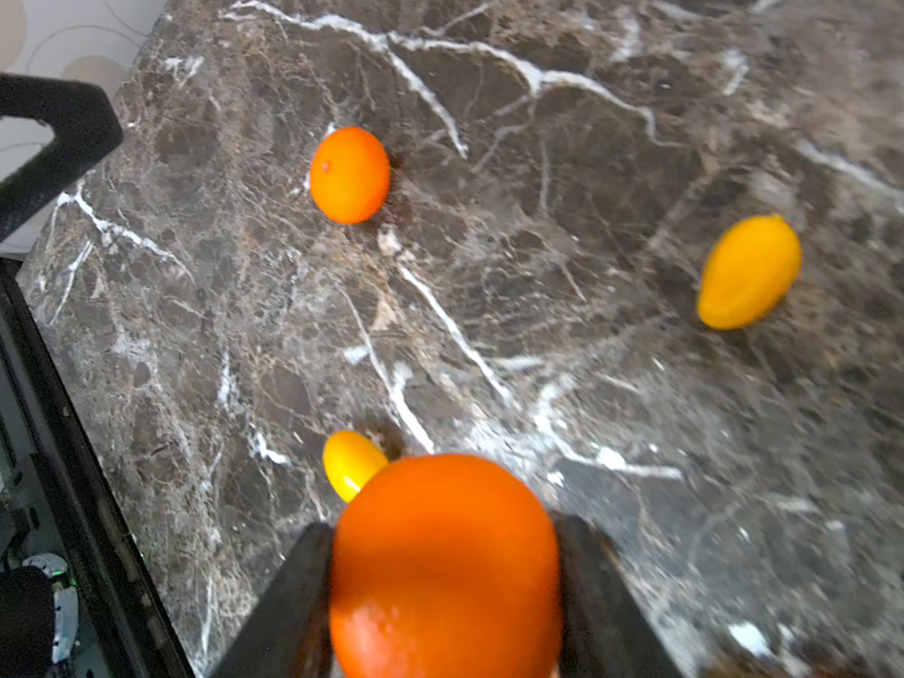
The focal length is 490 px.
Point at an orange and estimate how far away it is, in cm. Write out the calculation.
Pixel: (445, 555)
Endpoints: (331, 582), (558, 582)
Size in pixels = 558 − 331 = 227 px
Actual size ≈ 3.7 cm
Distance = focal length × actual size / size in pixels = 490 × 3.7 / 227 = 8.0 cm
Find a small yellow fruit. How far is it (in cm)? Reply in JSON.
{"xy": [753, 262], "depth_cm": 15.9}
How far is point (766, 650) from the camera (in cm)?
15.8
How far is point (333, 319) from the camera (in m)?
0.260
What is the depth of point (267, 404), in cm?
27.0
